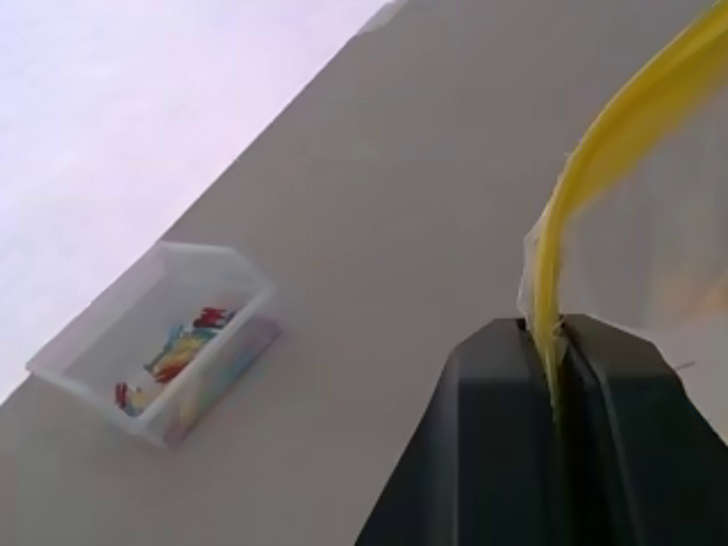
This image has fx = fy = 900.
The image puts point column 217, row 378 at a depth of 47.6 centimetres.
As the crow flies, point column 615, row 112 to point column 217, row 378 is 39.2 centimetres.
The range from the camera to point column 647, row 506 is 6.4 centimetres.
Point column 615, row 112 is at a depth of 10.6 centimetres.
From the viewpoint of this photo, point column 528, row 433 is 7.2 centimetres away.
The distance between the lens and point column 189, row 360 is 49.6 centimetres.
